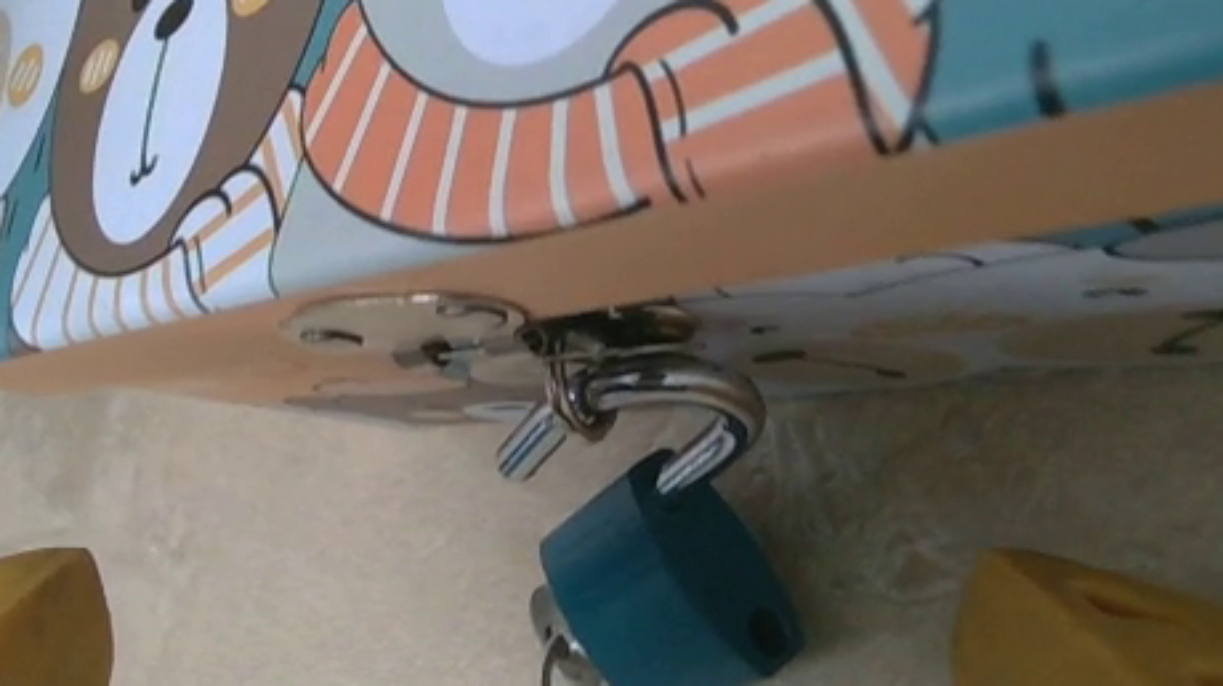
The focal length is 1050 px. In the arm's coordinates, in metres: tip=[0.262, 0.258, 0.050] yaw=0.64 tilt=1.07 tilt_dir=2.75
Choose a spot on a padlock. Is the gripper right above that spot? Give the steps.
Padlock: pixel (668, 596)
Going straight down, the gripper lands at: (640, 605)
Gap right in the picture ~ 0.003 m
Gap up in the picture ~ 0.000 m
Picture right, in the arm's axes = (cos(yaw), sin(yaw)) = (cos(0.64), sin(0.64)) = (0.802, 0.597)
Picture up, in the arm's axes = (-sin(yaw), cos(yaw)) = (-0.597, 0.802)
Move = gap right * picture right + gap up * picture up = 0.003 * (0.802, 0.597) + 0.000 * (-0.597, 0.802) = (0.002, 0.002) m
New position = tip + move = (0.262, 0.258) + (0.002, 0.002) = (0.264, 0.260) m
Distance to move = sqrt(0.002**2 + 0.002**2) = 0.003 m
Lined up (within 0.02 m)? 0.003 < 0.02, so yes
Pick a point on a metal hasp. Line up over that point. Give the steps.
Metal hasp: pixel (402, 328)
Going straight down, the gripper lands at: (640, 605)
Gap right in the picture ~ 0.010 m, after correcting for the viewing angle (in raw pixels, the point is left of the landing spot)
Gap up in the picture ~ 0.018 m
Picture right, in the arm's axes = (cos(yaw), sin(yaw)) = (cos(0.64), sin(0.64)) = (0.802, 0.597)
Picture up, in the arm's axes = (-sin(yaw), cos(yaw)) = (-0.597, 0.802)
Move = gap right * picture right + gap up * picture up = 0.010 * (0.802, 0.597) + 0.018 * (-0.597, 0.802) = (-0.003, 0.020) m
New position = tip + move = (0.262, 0.258) + (-0.003, 0.020) = (0.259, 0.278) m
Distance to move = sqrt((-0.003)**2 + 0.020**2) = 0.02022 m
Lined up to begin with (within 0.02 m)? 0.02022 >= 0.02, so no
